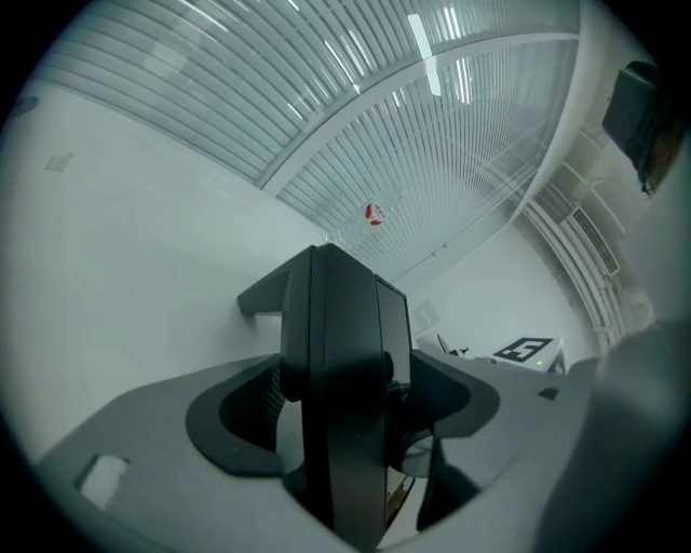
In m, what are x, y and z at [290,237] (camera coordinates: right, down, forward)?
(-0.107, -0.073, 0.297)

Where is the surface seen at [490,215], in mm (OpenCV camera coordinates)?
(1220, -510, 1075)

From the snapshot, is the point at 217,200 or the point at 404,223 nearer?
the point at 217,200

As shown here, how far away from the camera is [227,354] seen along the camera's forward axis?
0.103 metres

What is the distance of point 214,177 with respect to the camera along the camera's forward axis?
19.5 cm

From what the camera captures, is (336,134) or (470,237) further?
(470,237)

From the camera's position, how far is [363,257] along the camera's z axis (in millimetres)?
738

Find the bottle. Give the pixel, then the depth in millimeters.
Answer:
[375,213], 352 millimeters

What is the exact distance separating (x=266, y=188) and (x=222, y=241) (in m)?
0.181

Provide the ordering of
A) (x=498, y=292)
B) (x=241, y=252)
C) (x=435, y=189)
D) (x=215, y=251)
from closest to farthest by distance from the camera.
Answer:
(x=215, y=251) < (x=241, y=252) < (x=435, y=189) < (x=498, y=292)

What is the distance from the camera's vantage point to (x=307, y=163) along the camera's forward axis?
30.3 cm

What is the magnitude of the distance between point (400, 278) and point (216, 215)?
119.7 centimetres

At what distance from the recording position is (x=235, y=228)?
0.614 ft

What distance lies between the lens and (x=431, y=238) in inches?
35.22

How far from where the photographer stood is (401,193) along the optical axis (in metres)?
0.346

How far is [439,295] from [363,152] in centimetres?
204.0

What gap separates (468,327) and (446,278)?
690mm

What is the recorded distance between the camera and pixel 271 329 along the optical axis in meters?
0.153

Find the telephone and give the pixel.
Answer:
(340, 346)
